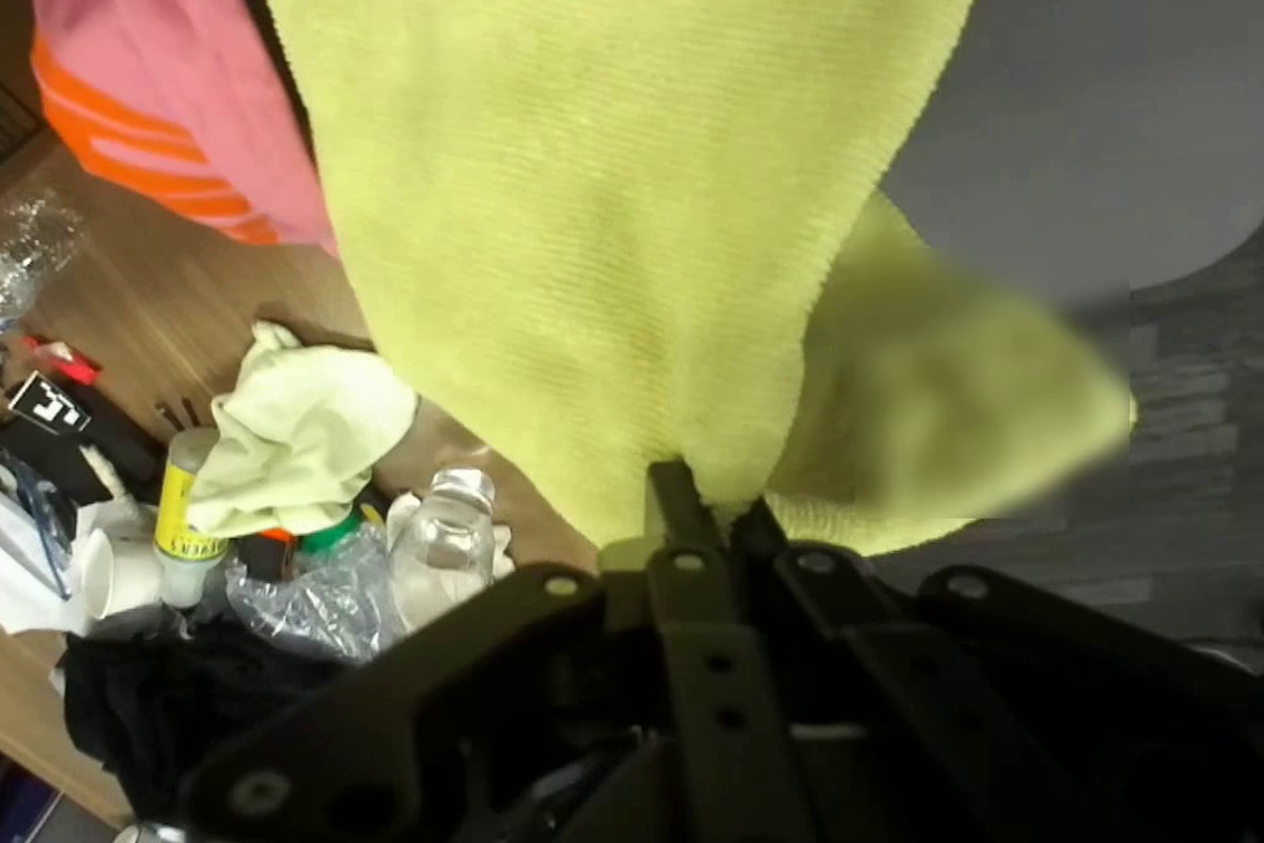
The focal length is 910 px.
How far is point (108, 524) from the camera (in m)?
0.937
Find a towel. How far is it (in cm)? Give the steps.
Location: (313, 415)
Edges: (217, 422), (369, 468)
Apparent size = √((369 - 217)² + (468 - 422)²) = 159 px
Physical size ≈ 14.4 cm
Distance from the camera = focal length · physical size / apparent size = 910 · 14.4 / 159 = 82.4 cm
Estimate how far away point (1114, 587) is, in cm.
191.4
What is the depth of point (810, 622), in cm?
11.5
